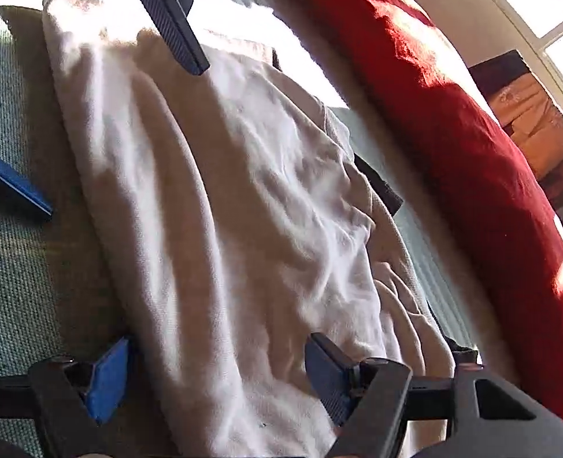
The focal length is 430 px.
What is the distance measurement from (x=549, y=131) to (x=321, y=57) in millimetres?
1345

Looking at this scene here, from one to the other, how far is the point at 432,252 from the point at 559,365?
0.30 meters

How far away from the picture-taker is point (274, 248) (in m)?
0.20

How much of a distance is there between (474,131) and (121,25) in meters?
0.55

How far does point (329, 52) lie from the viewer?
61.3 cm

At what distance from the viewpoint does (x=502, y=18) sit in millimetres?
2015

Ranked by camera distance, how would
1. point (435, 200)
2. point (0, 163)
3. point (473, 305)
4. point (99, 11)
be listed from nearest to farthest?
point (0, 163), point (99, 11), point (473, 305), point (435, 200)

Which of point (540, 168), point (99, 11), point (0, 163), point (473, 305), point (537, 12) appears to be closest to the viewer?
point (0, 163)

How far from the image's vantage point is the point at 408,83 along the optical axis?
61.7 cm

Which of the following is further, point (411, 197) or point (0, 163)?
point (411, 197)

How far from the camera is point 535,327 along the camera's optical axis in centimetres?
54.3

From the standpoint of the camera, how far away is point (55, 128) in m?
0.17

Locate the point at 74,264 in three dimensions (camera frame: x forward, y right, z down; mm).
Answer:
(151, -79, 14)

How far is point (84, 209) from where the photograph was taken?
0.15m

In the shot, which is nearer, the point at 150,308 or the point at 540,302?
the point at 150,308

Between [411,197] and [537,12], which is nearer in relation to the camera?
[411,197]

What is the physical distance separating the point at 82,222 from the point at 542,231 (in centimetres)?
63.5

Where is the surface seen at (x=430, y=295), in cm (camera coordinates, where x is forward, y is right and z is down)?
(40.9, 15.0, 6.4)

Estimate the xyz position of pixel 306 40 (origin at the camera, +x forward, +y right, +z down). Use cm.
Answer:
(56.4, 4.1, -26.2)

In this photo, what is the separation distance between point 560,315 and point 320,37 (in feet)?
1.82

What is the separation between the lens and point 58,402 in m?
0.07

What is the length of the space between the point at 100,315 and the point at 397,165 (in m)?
0.47

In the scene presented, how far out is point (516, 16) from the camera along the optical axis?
6.479 ft
